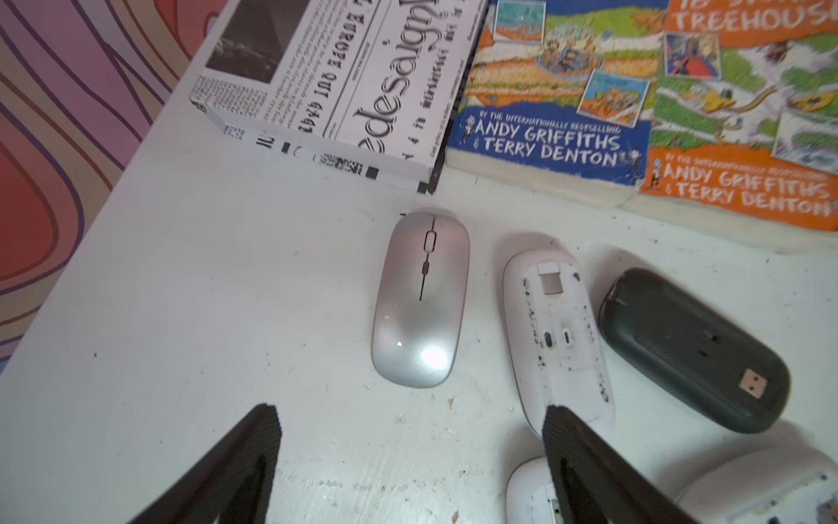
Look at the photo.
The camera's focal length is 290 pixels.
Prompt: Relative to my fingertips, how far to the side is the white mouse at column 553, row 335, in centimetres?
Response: Right: 8.3 centimetres.

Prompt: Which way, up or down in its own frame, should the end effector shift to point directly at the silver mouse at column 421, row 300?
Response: Down.

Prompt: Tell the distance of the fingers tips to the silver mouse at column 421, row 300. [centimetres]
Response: 9.8 centimetres.

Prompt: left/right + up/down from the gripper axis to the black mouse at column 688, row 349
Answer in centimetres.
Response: Right: 16.3 centimetres, down: 3.9 centimetres.

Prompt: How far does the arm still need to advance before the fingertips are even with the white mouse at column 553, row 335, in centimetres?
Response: 8.0 centimetres.

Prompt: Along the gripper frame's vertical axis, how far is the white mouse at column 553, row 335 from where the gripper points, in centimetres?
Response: Down: 3.6 centimetres.

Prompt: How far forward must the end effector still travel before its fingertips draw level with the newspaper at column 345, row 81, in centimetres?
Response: 17.4 centimetres.

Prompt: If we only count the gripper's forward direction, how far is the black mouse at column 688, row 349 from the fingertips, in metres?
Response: 0.072 metres.

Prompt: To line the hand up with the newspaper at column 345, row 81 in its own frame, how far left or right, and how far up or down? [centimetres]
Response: Left: 5.3 centimetres, up: 9.8 centimetres.

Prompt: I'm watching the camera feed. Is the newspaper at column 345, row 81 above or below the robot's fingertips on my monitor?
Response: Above.

